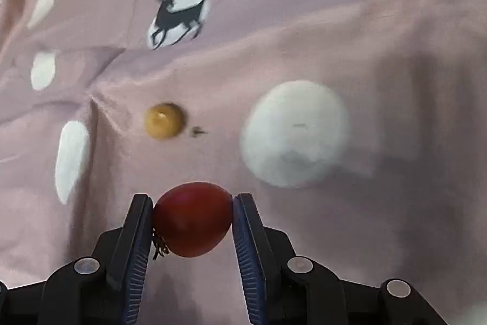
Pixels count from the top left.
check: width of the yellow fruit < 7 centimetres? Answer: Yep.
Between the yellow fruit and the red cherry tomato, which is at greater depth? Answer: The yellow fruit.
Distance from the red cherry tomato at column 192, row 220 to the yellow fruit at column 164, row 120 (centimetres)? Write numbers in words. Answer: Thirteen centimetres.
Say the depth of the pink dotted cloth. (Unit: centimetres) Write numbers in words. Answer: Nineteen centimetres.
